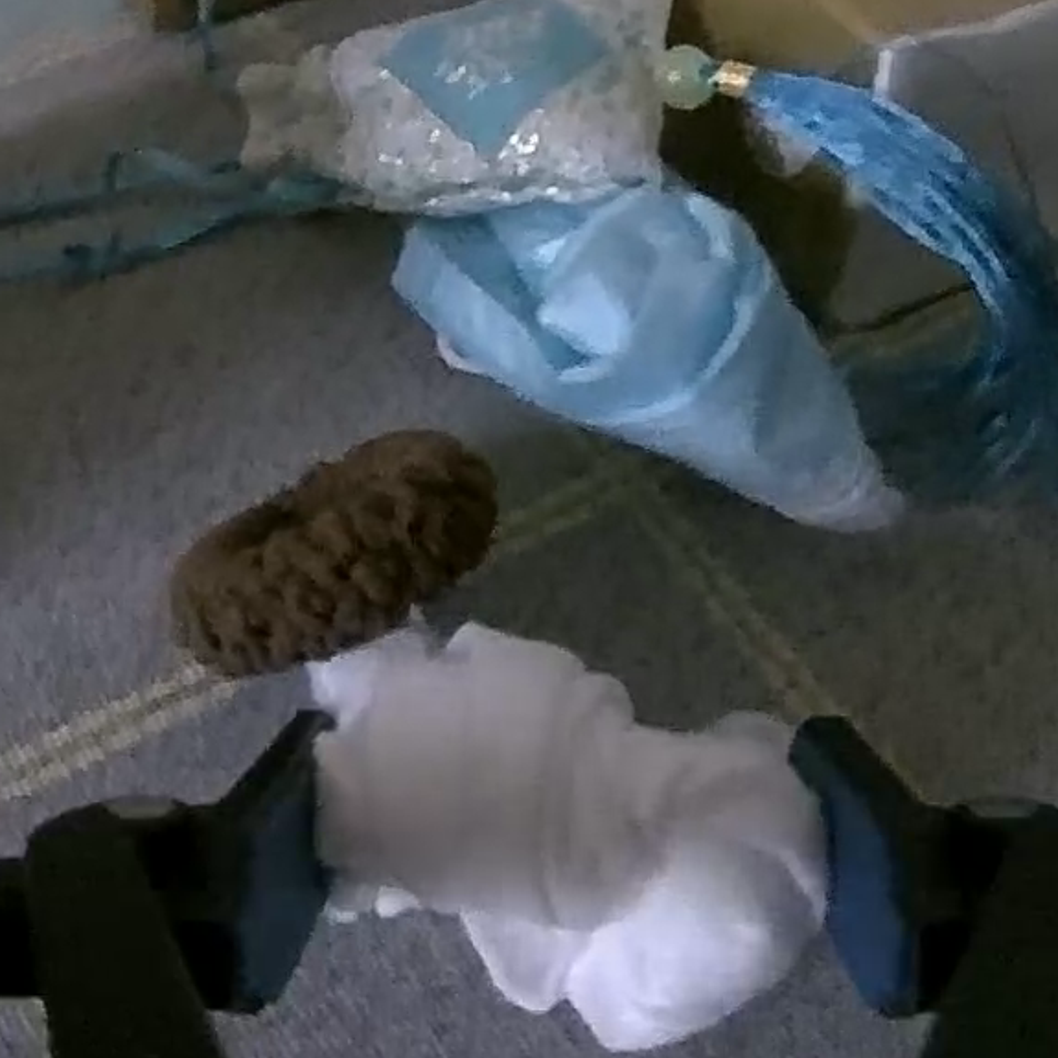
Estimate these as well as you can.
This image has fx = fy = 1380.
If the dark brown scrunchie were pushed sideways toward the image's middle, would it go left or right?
right
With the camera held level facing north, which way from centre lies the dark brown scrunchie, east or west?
west
